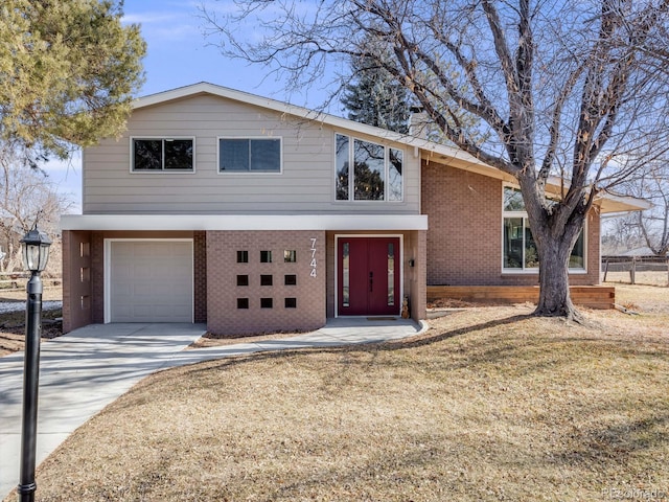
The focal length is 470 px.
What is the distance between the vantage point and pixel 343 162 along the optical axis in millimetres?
11750

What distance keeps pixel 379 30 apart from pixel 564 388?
6.72 m

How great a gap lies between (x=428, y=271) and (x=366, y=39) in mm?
6817

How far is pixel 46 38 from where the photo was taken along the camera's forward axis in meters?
8.52

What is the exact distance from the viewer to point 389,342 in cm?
890

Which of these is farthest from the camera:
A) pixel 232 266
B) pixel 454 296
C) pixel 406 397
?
pixel 454 296

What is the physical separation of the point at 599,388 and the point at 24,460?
587 centimetres

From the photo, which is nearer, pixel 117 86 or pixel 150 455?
pixel 150 455

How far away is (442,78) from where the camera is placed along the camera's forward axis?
28.1 ft

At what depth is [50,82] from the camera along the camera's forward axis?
7879mm

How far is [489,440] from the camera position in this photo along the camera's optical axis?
448cm

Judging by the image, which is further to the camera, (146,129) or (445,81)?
(146,129)

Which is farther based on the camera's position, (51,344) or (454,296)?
(454,296)

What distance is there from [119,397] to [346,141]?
7980 mm

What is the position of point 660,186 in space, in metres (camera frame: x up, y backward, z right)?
(1.18, -8.56, 5.97)

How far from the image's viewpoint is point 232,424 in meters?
4.96

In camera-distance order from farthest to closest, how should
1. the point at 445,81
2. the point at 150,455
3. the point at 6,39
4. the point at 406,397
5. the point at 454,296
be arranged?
1. the point at 454,296
2. the point at 445,81
3. the point at 6,39
4. the point at 406,397
5. the point at 150,455

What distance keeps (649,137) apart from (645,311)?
24.3 feet

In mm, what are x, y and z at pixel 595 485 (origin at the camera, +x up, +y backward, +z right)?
(-1829, -3641, 2032)

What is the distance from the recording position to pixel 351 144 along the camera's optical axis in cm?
1177

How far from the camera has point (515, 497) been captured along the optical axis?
3.47 metres

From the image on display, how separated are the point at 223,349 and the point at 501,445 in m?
5.70

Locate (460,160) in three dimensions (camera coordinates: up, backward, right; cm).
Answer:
(245, -1264, 341)
